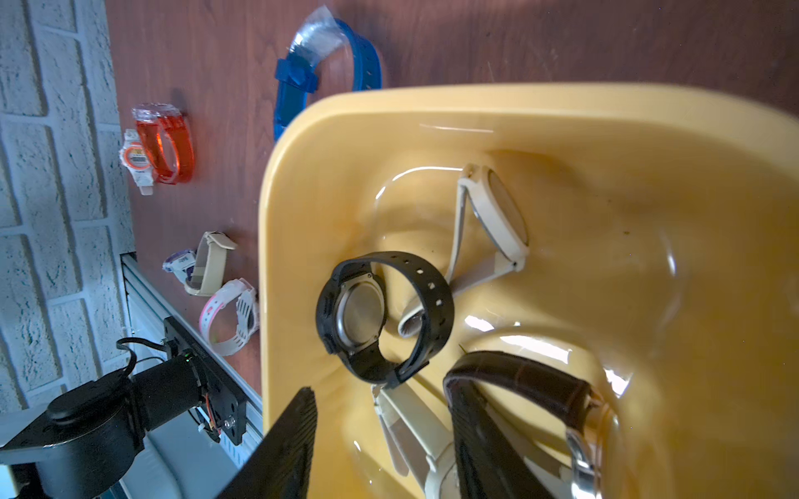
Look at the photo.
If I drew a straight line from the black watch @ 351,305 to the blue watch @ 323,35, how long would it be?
134 mm
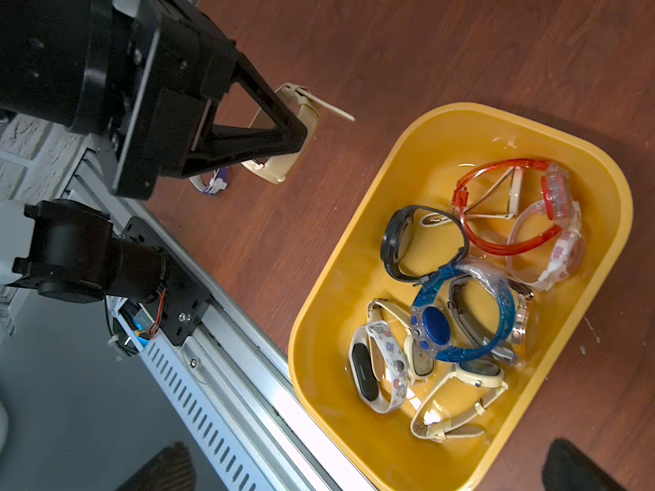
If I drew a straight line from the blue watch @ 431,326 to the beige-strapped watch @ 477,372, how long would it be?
45 mm
